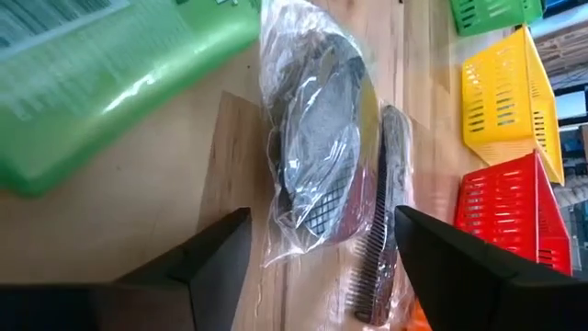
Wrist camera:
Question: Within the camera frame, is the red basket at (507, 212) situated up or down from the green basket at (482, 17)?
a. down b. up
Answer: a

Question: With the wrist camera held in place, toward which side should the green basket at (482, 17) be moved to centre it horizontally in the image?
a. left b. right
Answer: a

Question: For lining up with the red basket at (507, 212), which lateral direction is correct for the gripper?
a. left b. right
Answer: b

